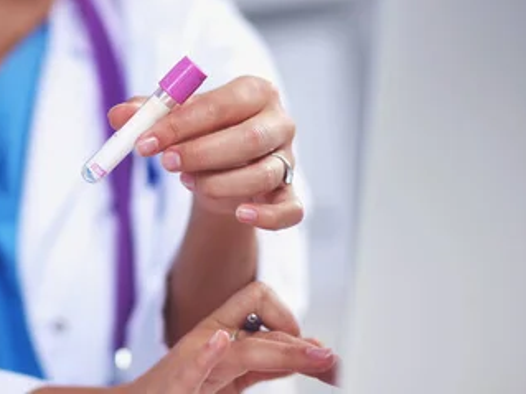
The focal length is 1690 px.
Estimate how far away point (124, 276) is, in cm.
118.7
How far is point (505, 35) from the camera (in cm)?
76.2
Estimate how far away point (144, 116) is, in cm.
84.0
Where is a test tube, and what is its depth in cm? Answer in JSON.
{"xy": [145, 119], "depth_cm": 83.9}
